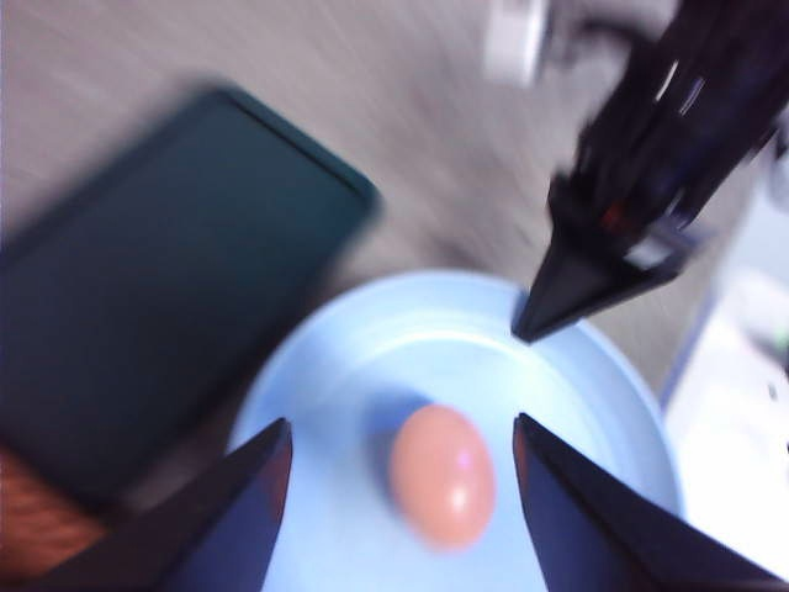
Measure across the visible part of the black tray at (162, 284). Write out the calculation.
Real size ≈ 25.6 cm
Edges: (8, 446), (288, 122)
Size in the image = √((288 − 8)² + (446 − 122)²) = 428 px
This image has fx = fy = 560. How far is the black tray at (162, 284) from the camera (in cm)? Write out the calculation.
Distance from the camera = focal length × real size ÷ size in the image = 560 × 25.6 ÷ 428 = 33.5 cm
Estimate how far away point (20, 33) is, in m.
0.400
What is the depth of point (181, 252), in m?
0.344
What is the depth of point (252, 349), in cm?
32.4
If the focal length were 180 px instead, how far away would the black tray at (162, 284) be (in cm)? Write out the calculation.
Distance from the camera = focal length × real size ÷ size in the image = 180 × 25.6 ÷ 428 = 10.8 cm
